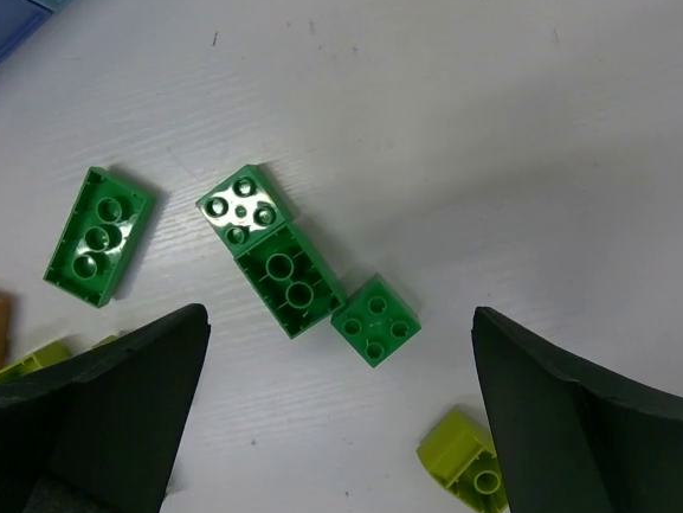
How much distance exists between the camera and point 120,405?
97 millimetres

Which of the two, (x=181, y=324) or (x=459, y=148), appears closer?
(x=181, y=324)

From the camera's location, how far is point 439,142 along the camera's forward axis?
22.3 centimetres

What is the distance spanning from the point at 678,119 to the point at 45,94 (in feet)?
1.010

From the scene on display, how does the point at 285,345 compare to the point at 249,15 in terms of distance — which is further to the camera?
the point at 285,345

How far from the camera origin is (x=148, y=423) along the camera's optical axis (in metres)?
0.110

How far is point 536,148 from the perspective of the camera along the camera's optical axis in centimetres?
22.1

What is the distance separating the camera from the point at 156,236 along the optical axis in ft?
0.789

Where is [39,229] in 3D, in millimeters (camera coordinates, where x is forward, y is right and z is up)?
(244, -157, 14)

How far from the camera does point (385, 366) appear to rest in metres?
0.244

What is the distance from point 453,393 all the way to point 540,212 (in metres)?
0.104

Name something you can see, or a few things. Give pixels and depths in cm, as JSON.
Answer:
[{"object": "dark green legos", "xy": [272, 256], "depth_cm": 21.5}]

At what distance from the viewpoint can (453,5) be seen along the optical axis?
213mm

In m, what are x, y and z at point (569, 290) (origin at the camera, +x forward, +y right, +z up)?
(0.231, 0.116, -0.017)

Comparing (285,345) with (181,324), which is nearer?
(181,324)

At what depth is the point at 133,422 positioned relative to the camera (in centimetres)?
10.2

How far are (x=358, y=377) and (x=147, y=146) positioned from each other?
15.9 cm

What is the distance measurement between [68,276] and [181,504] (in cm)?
14.3
